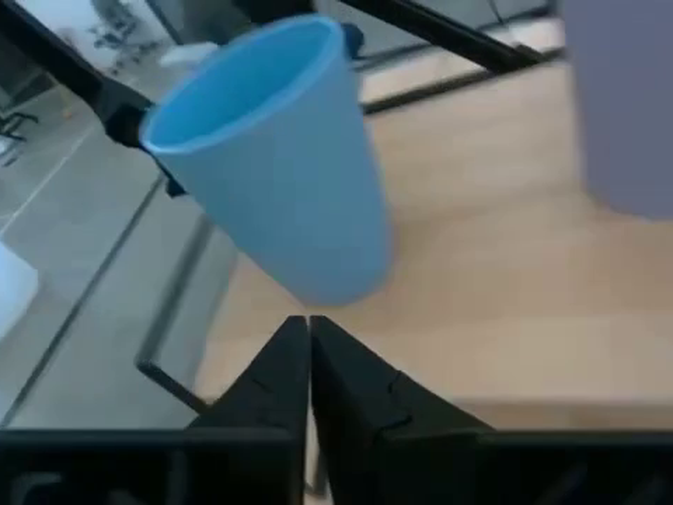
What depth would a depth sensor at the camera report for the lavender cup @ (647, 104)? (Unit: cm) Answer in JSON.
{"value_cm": 13.0}
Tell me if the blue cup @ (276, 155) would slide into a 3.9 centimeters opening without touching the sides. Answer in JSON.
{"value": false}
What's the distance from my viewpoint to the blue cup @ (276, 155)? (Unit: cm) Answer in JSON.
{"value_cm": 14.8}
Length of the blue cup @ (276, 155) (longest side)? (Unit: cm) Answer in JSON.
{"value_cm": 11.7}
